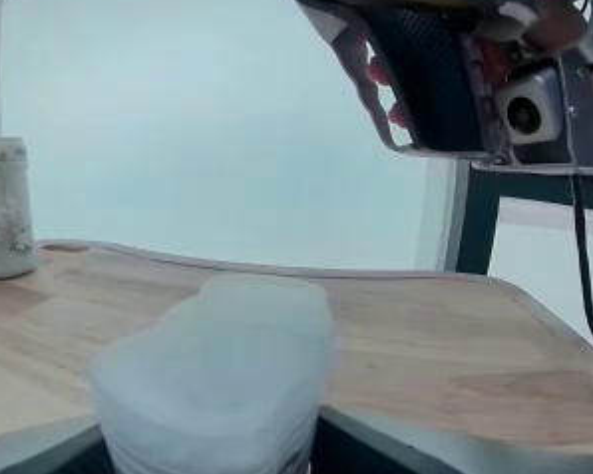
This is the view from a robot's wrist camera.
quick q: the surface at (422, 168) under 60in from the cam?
Yes

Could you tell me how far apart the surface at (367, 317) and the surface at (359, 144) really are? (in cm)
53.4

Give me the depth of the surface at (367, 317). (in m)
0.262

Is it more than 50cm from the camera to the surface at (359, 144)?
Yes

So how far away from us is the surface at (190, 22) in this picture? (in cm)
68.1

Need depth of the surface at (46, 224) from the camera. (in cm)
85.0

